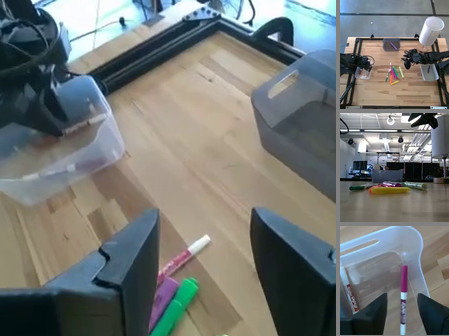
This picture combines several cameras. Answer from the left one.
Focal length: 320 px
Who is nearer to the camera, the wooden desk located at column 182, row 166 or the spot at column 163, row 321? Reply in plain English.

Of the two, the wooden desk located at column 182, row 166 and the spot at column 163, row 321, the one nearest the camera is the spot at column 163, row 321.

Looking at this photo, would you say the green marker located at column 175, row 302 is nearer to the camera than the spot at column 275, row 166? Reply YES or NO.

YES

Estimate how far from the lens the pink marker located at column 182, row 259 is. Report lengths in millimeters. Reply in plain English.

Along the camera's viewing axis, the pink marker located at column 182, row 259 is 370 millimeters out.

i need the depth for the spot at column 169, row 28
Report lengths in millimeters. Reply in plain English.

The spot at column 169, row 28 has a depth from the camera of 665 millimeters.

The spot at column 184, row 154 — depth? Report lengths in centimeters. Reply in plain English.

Measured from the camera, the spot at column 184, row 154 is 47.3 centimeters away.

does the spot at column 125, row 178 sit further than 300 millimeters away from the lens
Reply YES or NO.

YES

